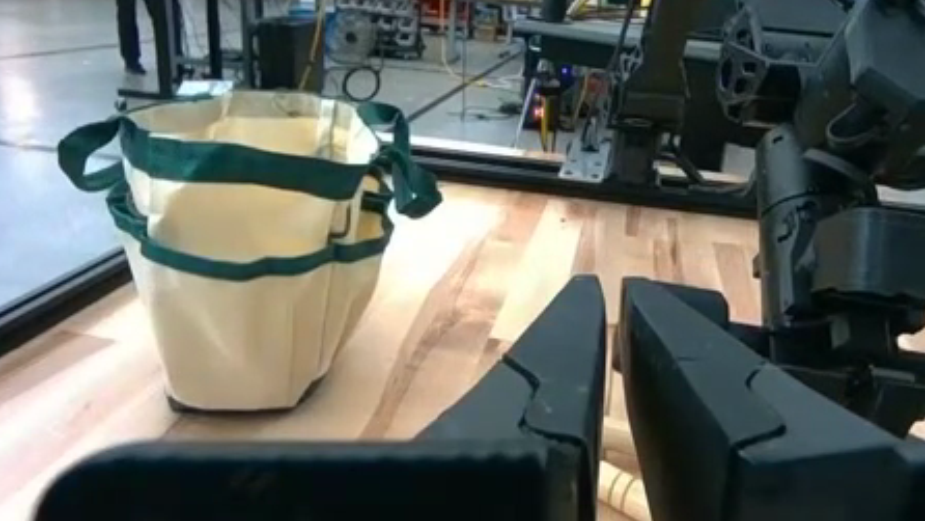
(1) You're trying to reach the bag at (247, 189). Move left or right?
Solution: left
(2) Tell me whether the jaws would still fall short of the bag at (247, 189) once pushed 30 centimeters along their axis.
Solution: No
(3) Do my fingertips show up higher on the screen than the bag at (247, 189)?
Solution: No
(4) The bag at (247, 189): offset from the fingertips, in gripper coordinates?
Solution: Left: 15.8 centimeters / down: 5.6 centimeters / forward: 20.7 centimeters
